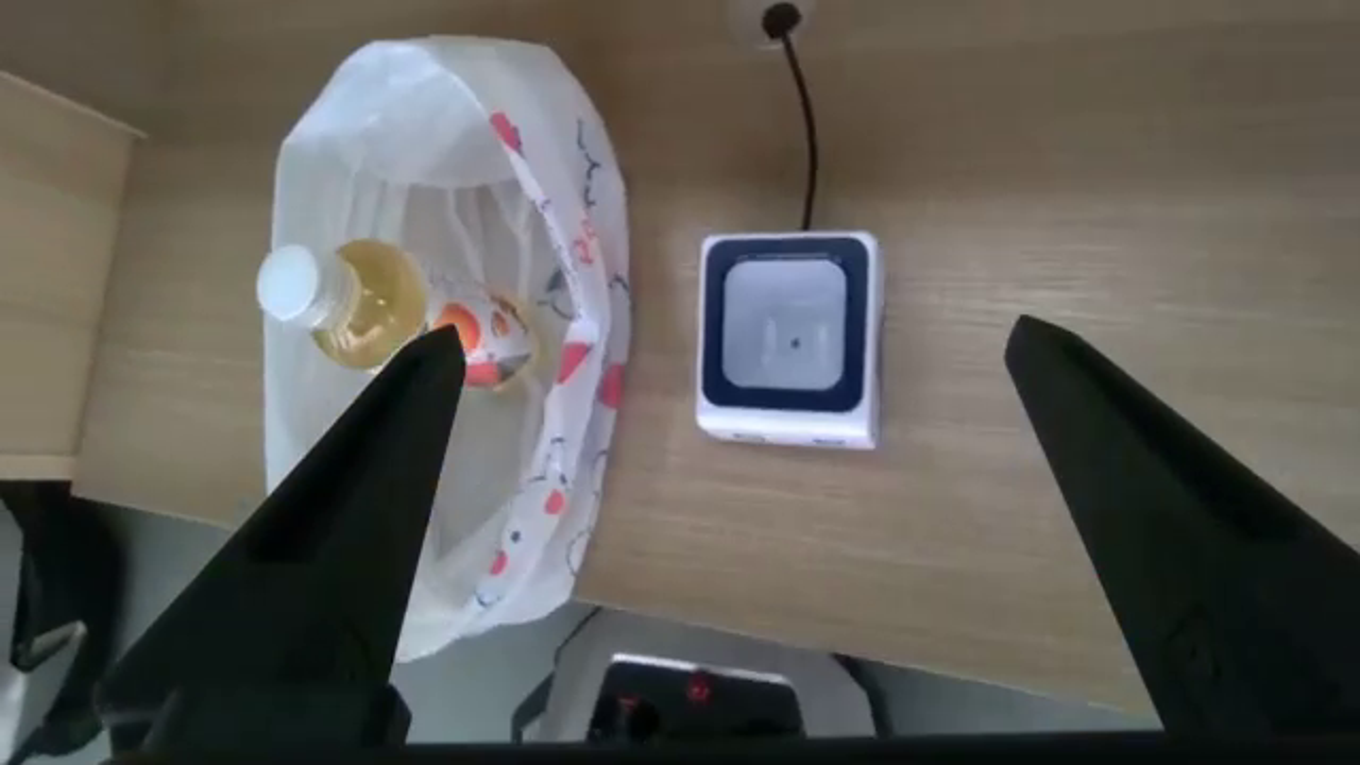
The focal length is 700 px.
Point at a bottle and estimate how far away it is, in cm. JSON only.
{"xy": [347, 294], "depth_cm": 34.3}
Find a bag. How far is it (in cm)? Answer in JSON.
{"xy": [447, 158], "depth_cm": 42.8}
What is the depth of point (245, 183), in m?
0.578
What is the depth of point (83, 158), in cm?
58.6
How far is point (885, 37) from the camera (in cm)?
41.7
